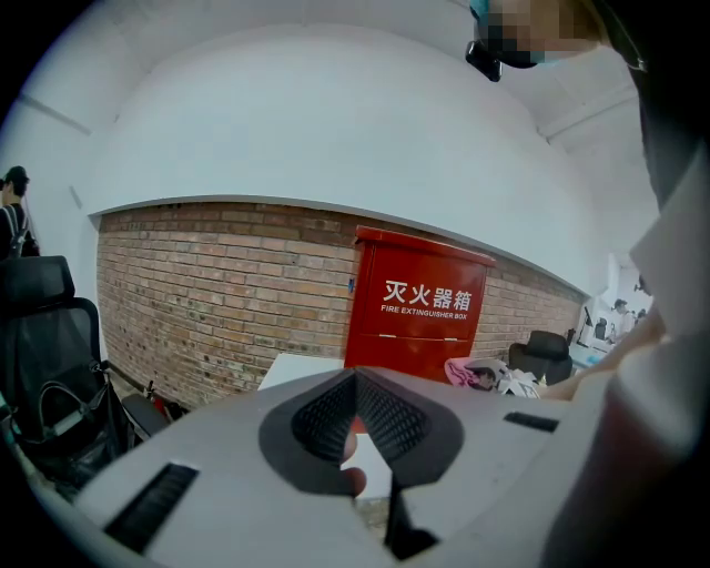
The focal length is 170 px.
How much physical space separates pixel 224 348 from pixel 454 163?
1488 millimetres

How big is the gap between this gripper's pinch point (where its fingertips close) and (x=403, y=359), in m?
0.295

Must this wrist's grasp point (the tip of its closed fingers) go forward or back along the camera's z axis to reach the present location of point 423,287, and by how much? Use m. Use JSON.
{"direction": "forward", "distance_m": 0.235}

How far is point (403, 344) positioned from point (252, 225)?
786 mm

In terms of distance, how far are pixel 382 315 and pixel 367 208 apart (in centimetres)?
45.1

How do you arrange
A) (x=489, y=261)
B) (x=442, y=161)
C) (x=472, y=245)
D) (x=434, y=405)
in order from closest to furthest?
1. (x=434, y=405)
2. (x=489, y=261)
3. (x=442, y=161)
4. (x=472, y=245)

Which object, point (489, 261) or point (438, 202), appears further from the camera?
point (438, 202)

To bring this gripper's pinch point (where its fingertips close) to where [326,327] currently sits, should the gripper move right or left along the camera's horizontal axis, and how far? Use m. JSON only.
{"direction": "left", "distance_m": 0.134}

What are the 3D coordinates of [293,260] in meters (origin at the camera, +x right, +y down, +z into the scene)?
(-0.271, -0.112, 0.728)

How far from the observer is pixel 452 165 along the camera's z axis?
2.081 ft

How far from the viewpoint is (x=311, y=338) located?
0.769 metres

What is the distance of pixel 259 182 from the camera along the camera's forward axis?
54.9 centimetres

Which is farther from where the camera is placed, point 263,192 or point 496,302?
point 496,302

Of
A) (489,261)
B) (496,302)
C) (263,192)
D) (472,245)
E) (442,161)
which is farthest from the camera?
(496,302)

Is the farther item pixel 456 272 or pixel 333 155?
pixel 333 155

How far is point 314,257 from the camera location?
2.423 ft

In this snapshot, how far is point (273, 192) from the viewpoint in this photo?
56.2 cm

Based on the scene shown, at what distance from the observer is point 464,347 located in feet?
1.214

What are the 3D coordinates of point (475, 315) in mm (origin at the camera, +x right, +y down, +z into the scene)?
(306, 77, 364)

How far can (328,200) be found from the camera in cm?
59.2

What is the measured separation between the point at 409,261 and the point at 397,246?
40 millimetres

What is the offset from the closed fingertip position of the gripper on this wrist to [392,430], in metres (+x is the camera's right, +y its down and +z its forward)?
(0.012, 0.023, -0.040)

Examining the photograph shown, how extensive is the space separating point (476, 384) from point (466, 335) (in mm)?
121

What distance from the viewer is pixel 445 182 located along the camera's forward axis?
2.095ft

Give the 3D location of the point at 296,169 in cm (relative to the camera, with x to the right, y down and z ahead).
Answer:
(-22.2, -45.5, 56.3)

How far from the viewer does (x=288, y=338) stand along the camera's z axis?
2.481 feet

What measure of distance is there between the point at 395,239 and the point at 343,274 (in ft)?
1.500
